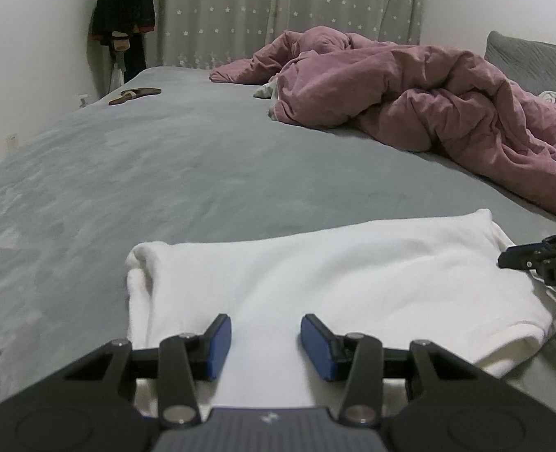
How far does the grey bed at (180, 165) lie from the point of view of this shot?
0.35 meters
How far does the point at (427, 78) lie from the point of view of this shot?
0.46 meters
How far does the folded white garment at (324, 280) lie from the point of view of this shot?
0.19 meters
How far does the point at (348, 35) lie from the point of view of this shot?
0.79 meters
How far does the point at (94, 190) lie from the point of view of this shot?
0.28 meters
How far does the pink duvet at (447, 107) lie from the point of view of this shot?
0.43 meters
